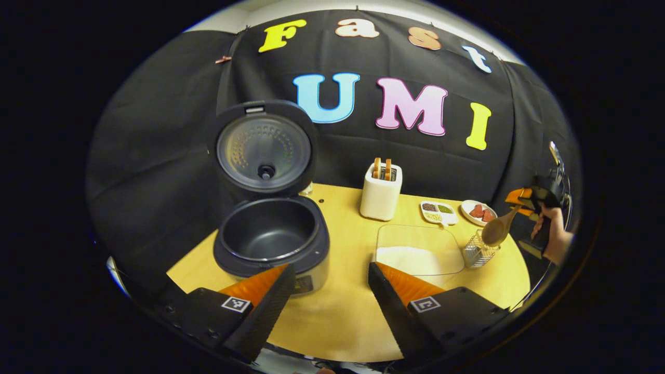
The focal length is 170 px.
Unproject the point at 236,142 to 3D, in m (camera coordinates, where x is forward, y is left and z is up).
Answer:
(0.287, 0.195, 0.111)

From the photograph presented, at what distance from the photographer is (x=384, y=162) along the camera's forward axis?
0.757 metres

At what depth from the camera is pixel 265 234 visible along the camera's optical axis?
391 mm

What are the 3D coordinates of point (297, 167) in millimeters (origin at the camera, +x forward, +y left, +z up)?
(365, 76, 59)

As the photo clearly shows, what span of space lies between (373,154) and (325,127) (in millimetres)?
269

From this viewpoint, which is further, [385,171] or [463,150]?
[463,150]

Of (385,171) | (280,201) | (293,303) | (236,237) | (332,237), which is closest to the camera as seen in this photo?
(293,303)

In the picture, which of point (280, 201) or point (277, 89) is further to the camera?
point (277, 89)

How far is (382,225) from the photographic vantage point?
53.5 centimetres

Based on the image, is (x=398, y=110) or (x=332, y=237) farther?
(x=398, y=110)

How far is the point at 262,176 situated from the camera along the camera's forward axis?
1.153ft

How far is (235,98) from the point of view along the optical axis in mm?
713

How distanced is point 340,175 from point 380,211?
13.97 inches

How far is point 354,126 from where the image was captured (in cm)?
70.9

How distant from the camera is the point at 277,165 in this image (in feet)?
1.164

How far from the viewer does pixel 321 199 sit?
2.218ft

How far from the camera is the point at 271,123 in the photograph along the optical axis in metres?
0.272

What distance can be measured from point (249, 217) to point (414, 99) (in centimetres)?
83.3

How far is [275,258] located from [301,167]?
22.8 centimetres

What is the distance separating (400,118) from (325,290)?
78.8 cm

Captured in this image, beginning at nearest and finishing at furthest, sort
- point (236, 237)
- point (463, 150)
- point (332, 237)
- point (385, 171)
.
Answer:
1. point (236, 237)
2. point (332, 237)
3. point (385, 171)
4. point (463, 150)

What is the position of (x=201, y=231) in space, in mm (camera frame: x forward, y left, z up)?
(730, 768, -279)

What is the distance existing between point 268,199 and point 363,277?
0.316 meters
